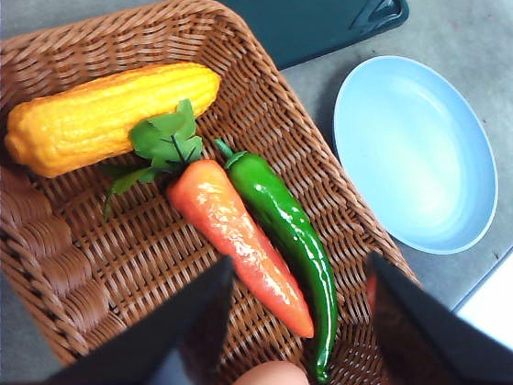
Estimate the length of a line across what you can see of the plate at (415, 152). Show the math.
Actual size ≈ 20.6 cm
Edge pixels: (358, 65), (476, 242)
Size in pixels = √((476 − 358)² + (242 − 65)²) = 213 px
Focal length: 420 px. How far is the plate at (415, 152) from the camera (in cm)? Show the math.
Depth = focal length × actual size / size in pixels = 420 × 20.6 / 213 = 40.6 cm
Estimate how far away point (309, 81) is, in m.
0.397
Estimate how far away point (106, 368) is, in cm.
7.0
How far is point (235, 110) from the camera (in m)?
0.317
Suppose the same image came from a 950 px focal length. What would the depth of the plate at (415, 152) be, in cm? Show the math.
Depth = focal length × actual size / size in pixels = 950 × 20.6 / 213 = 91.9 cm
